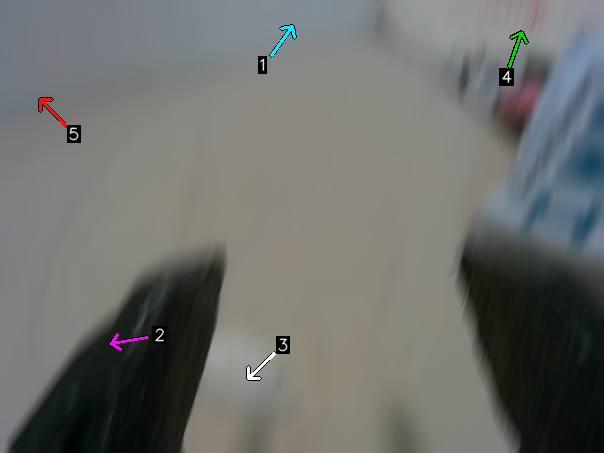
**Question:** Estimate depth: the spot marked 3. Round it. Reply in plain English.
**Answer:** About 0.23 meters from the camera.

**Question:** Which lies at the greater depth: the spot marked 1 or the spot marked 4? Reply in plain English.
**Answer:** Farther: the spot marked 1

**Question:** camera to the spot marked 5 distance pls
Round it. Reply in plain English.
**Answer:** The depth is 0.83 meters.

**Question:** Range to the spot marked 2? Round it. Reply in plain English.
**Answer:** Its depth is about 0.06 meters.

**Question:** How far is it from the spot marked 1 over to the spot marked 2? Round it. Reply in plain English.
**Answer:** Somewhere around 0.88 meters.

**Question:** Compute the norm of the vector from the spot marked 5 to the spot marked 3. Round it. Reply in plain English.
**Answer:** The distance is about 0.90 meters.

